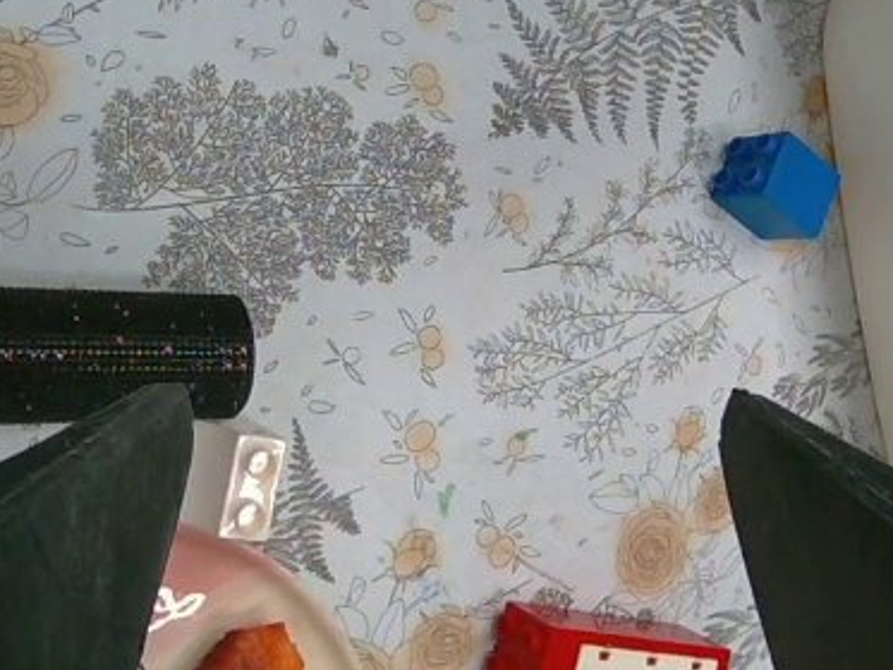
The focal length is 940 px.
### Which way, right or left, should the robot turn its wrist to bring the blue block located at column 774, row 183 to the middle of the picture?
right

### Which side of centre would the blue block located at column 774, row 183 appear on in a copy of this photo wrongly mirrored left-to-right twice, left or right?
right

